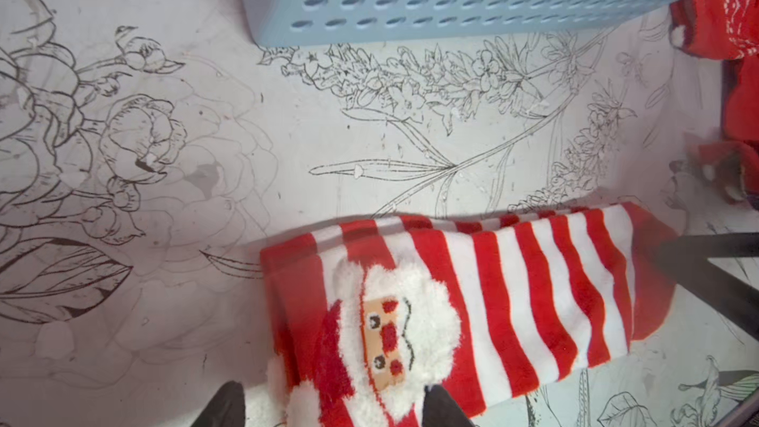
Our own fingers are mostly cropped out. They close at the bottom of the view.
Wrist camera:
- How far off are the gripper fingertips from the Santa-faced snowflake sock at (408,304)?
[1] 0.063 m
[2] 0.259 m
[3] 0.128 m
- [1] 0.063 m
